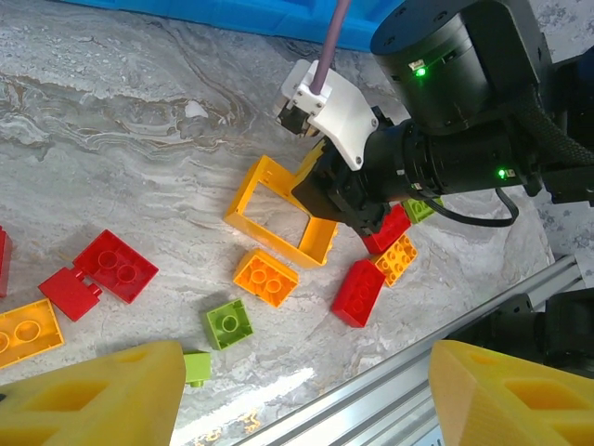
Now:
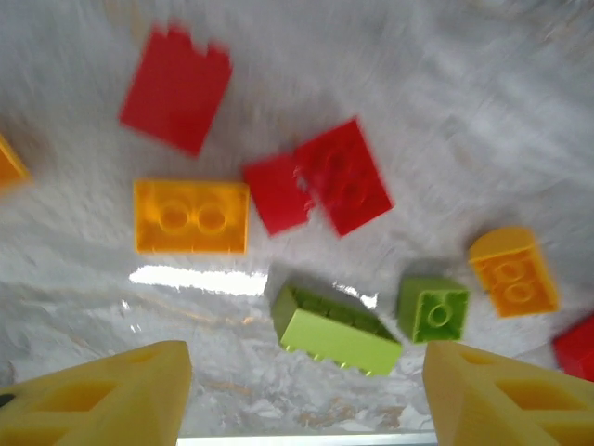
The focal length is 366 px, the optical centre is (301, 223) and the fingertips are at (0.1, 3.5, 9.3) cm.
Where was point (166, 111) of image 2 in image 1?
out of view
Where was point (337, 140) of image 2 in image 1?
[100, 247]
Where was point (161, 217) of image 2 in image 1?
out of view
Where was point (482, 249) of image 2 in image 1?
[238, 271]
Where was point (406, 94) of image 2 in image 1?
[143, 205]
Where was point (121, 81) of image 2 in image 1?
out of view
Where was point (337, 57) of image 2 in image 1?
[86, 202]
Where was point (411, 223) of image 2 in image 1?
[188, 277]
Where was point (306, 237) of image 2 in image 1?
[116, 319]
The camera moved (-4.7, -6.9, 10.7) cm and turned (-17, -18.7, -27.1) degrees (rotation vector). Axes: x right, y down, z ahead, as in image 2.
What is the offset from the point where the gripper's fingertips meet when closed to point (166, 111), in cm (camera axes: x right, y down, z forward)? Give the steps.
Same point in image 1: out of view, so can't triangulate
Depth: about 13.7 cm
Right of the camera = (x - centre x) * depth / focal length = (166 - 301) * 13.7 / 366 = -5.1 cm
Down from the camera = (y - centre y) * depth / focal length = (111 - 223) * 13.7 / 366 = -4.2 cm
From the fingertips = (right, down, depth) - fingertips = (-5.1, -4.2, 13.7) - (0.1, 3.5, 9.3) = (-5.2, -7.7, 4.4) cm
Is that point where the fingertips would close? no
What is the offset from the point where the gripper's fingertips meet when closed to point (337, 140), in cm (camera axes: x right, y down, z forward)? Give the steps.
Same point in image 1: (100, 247)
Lens distortion: small
Corrected for the turn = (100, 247) rotated by (17, 18.7, 27.1) degrees = (261, 80)
Disparity in x = 261 - 337 = -76 px
Pixels from centre = 261 - 301 = -40 px
Depth = (focal length * move right - pixels from centre * move ahead) / disparity = (366 * (-4.7) - (-40) * 10.7) / (-76) = (-1720.2 - (-428)) / (-76) = -1292.2 / (-76) = 17.0 cm
Right of the camera = (x - centre x) * depth / focal length = (337 - 301) * 17.0 / 366 = 1.7 cm
Down from the camera = (y - centre y) * depth / focal length = (140 - 223) * 17.0 / 366 = -3.9 cm
From the fingertips = (right, down, depth) - fingertips = (1.7, -3.9, 17.0) - (0.1, 3.5, 9.3) = (1.6, -7.4, 7.7) cm
Is that point where the fingertips would close? no
